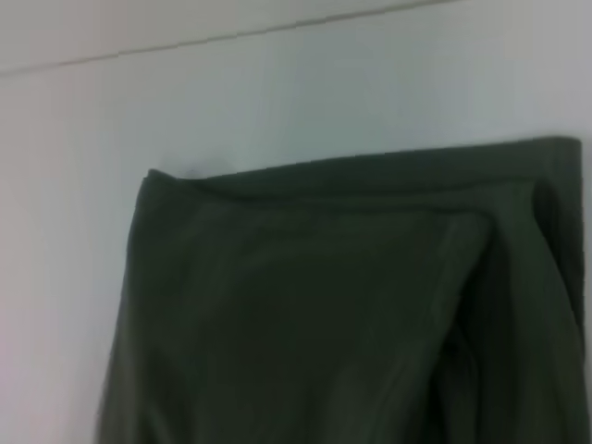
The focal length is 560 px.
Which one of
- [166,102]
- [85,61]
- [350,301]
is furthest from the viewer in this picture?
[85,61]

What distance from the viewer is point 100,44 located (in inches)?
19.84

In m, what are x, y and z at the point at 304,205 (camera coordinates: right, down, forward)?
(0.002, -0.011, 0.349)

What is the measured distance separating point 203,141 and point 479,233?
21.3 cm

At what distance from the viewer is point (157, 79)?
45.3 centimetres

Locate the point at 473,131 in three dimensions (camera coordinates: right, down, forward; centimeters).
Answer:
(9.5, -5.0, 31.1)

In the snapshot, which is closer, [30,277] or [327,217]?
[327,217]

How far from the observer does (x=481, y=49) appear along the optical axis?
323 millimetres

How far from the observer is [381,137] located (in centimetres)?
33.8

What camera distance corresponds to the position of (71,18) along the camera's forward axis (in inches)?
21.21

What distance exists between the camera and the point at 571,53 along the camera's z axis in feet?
0.973

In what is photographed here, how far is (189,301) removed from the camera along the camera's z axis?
36.4 centimetres

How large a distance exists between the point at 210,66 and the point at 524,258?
0.271 metres

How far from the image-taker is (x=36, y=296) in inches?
17.88

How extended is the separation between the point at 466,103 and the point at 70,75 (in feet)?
1.204

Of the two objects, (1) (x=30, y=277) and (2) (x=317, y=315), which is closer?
(2) (x=317, y=315)

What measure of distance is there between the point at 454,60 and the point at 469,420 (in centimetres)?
19.8

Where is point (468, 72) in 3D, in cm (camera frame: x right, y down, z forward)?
(9.5, -8.6, 32.2)

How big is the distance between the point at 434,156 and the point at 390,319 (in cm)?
9.5

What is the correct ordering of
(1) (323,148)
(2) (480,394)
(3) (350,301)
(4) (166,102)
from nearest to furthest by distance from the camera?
1. (2) (480,394)
2. (3) (350,301)
3. (1) (323,148)
4. (4) (166,102)

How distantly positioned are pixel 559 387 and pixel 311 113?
0.216 metres

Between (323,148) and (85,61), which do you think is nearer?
(323,148)

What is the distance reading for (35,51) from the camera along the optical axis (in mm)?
554
